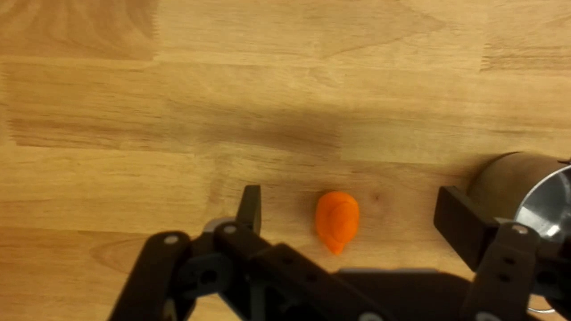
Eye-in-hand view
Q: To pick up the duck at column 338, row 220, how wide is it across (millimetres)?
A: Probably around 37 mm.
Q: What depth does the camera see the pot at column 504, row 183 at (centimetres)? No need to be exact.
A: Somewhere near 24 cm.
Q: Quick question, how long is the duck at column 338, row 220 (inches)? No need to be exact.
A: I make the duck at column 338, row 220 about 2 in.
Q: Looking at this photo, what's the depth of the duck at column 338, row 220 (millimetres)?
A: I'd estimate 266 mm.
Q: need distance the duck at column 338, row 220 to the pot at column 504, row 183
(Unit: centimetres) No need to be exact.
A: Somewhere around 13 cm.
